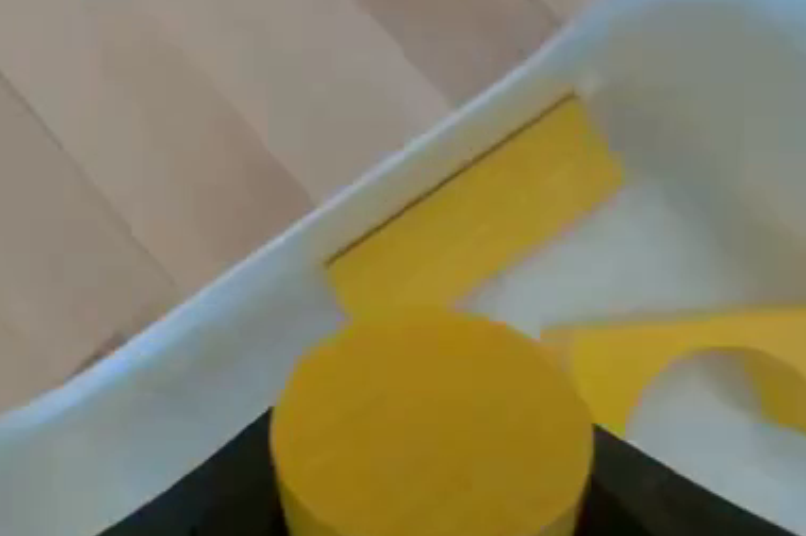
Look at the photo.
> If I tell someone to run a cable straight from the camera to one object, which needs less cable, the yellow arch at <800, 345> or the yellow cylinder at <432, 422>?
the yellow cylinder
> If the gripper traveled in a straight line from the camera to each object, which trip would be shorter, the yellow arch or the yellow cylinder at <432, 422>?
the yellow cylinder
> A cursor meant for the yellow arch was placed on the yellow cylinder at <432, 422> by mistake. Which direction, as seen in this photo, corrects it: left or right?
right
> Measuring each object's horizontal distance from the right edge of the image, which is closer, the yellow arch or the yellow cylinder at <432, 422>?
the yellow arch
